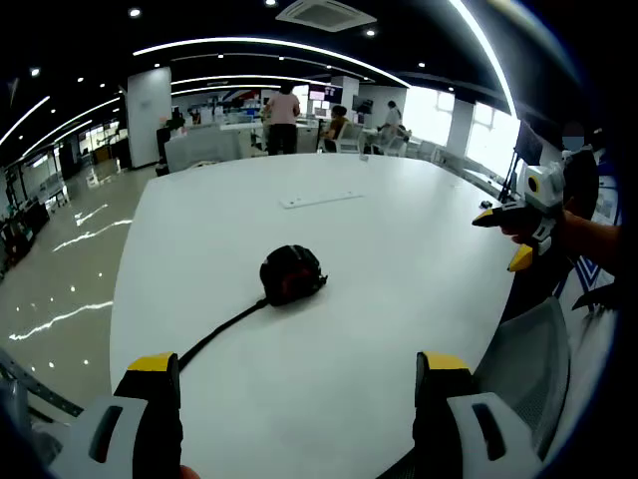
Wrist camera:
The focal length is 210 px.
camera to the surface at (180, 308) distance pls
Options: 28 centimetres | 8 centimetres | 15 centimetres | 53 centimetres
28 centimetres
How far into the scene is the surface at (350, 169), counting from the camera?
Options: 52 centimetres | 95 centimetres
95 centimetres
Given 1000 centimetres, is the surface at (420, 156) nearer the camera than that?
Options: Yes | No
Yes
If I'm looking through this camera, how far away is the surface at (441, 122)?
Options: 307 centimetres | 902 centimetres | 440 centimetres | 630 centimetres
440 centimetres
